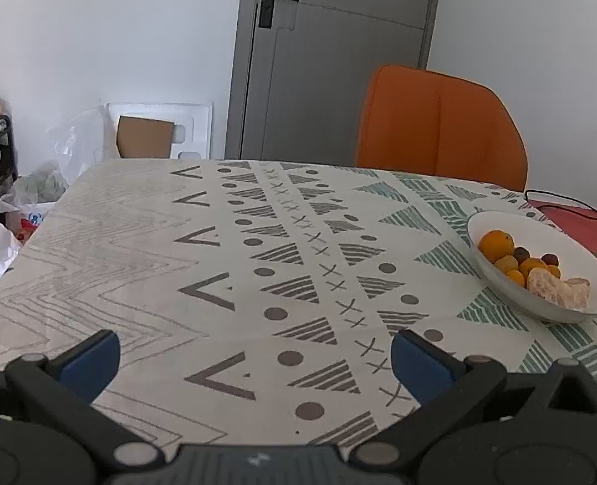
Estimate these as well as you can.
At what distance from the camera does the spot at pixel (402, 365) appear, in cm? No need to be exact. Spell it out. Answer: thirteen centimetres
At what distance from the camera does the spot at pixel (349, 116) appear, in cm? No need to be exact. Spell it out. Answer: one hundred eighty-one centimetres
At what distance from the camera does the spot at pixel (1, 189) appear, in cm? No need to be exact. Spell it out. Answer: one hundred forty-two centimetres
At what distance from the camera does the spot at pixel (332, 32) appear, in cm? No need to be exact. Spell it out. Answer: one hundred sixty centimetres
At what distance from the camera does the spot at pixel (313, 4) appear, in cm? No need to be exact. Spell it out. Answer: one hundred fifty-two centimetres
